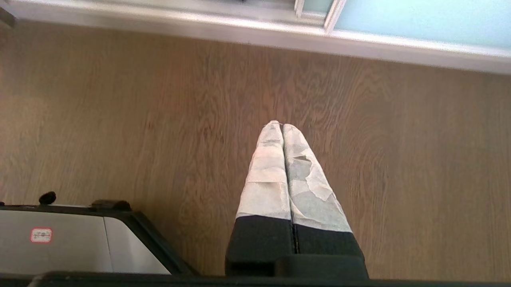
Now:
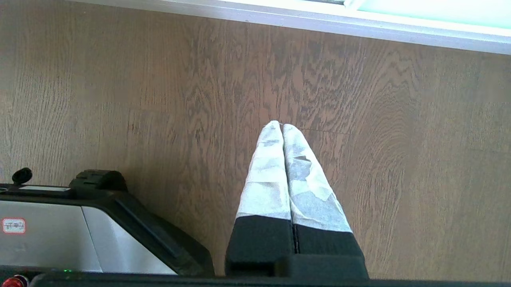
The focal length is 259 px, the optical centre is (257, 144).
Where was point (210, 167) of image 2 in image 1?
[215, 161]
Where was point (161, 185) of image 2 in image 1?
[170, 177]
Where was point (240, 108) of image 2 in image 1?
[243, 110]
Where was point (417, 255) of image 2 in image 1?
[410, 245]
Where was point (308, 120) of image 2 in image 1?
[301, 119]
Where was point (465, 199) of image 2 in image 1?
[446, 190]
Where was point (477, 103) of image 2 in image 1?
[441, 106]
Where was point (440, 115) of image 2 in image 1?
[412, 116]
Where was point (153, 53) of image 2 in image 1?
[172, 66]
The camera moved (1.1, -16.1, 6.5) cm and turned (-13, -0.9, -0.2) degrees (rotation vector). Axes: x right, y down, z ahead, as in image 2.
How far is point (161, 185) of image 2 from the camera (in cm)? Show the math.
In image 1: (170, 177)
Lens distortion: small
Corrected for the turn = (170, 177) rotated by (13, 0.9, 0.2) degrees = (175, 118)
Disparity in y = 118 - 185 = -67 px
Pixels from centre = 118 - 144 = -26 px
Depth = (focal length · move down - pixels from centre · move ahead) / disparity = (259 · (-16.1) - (-26) · 6.5) / (-67) = (-4169.9 - (-169)) / (-67) = -4000.9 / (-67) = 59.7 cm
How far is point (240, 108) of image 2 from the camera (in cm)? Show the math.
In image 1: (243, 110)
Lens distortion: small
Corrected for the turn = (243, 110) rotated by (13, 0.9, 0.2) degrees = (247, 47)
Disparity in y = 47 - 108 = -61 px
Pixels from centre = 47 - 144 = -97 px
Depth = (focal length · move down - pixels from centre · move ahead) / disparity = (259 · (-16.1) - (-97) · 6.5) / (-61) = (-4169.9 - (-630.5)) / (-61) = -3539.4 / (-61) = 58.0 cm
